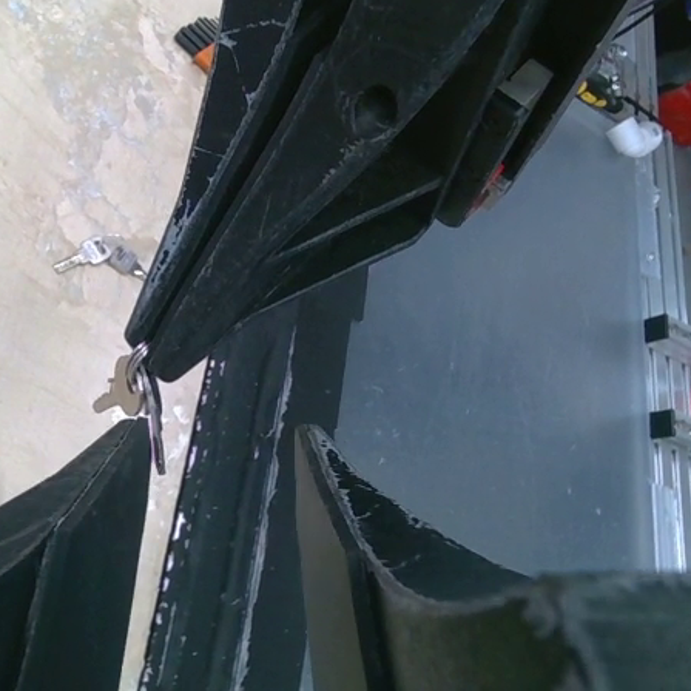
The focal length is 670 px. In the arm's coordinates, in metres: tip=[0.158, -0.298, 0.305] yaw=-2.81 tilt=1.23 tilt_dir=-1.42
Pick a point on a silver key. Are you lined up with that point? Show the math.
Silver key: pixel (93, 255)
Where the gripper would land if lowered straight down: (17, 514)
Offset right in the image ~ 0.030 m
Offset up in the image ~ 0.175 m
Image right, in the arm's axes = (cos(yaw), sin(yaw)) = (cos(-2.81), sin(-2.81)) = (-0.946, -0.326)
Image up, in the arm's axes = (-sin(yaw), cos(yaw)) = (0.326, -0.946)
Move = offset right * image right + offset up * image up = 0.030 * (-0.946, -0.326) + 0.175 * (0.326, -0.946) = (0.029, -0.175) m
Goal = tip + move = (0.158, -0.298) + (0.029, -0.175) = (0.187, -0.473) m
Length of the move = sqrt(0.029**2 + (-0.175)**2) = 0.177 m
Lined up (within 0.02 m)? 0.177 >= 0.02, so no
